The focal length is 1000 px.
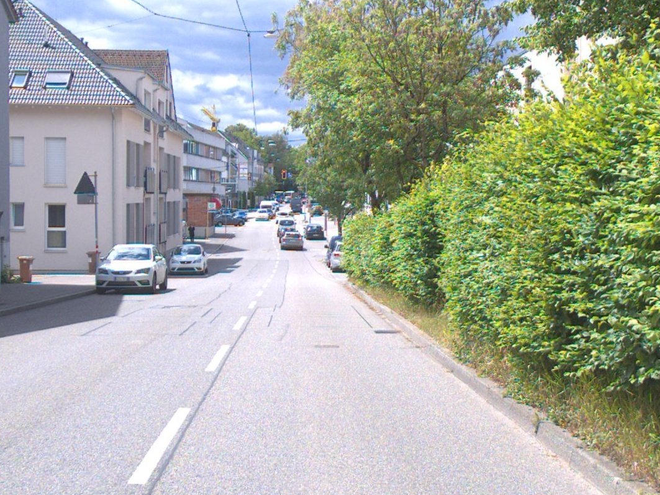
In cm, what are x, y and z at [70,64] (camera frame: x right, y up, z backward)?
(-1251, 843, -4831)

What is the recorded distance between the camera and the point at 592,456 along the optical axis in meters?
7.00

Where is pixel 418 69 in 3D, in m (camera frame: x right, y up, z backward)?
(2.08, 4.01, -23.70)

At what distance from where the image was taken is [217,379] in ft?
37.9

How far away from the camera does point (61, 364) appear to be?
12841mm

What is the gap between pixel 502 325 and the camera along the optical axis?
388 inches

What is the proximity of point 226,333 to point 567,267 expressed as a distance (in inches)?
415

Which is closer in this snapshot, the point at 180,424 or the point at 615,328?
the point at 615,328

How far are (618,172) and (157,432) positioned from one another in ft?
13.8

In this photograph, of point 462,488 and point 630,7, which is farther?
point 630,7

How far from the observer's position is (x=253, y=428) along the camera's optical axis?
335 inches

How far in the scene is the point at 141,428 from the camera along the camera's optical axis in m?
8.38

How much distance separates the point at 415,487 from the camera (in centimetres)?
649

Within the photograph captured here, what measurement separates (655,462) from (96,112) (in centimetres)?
4316

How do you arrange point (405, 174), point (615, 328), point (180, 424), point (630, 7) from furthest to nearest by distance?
point (405, 174), point (630, 7), point (180, 424), point (615, 328)

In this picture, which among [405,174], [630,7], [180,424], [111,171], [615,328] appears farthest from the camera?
[111,171]

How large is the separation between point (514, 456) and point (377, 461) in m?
1.06

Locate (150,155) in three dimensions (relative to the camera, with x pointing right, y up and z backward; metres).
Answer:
(-10.09, 4.91, -56.30)

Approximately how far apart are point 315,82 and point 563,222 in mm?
20673

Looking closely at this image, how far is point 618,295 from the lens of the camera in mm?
6769

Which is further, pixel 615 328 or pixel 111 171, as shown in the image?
pixel 111 171

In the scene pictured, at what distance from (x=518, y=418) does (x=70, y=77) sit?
41.8 metres

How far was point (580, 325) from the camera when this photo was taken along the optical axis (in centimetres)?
826
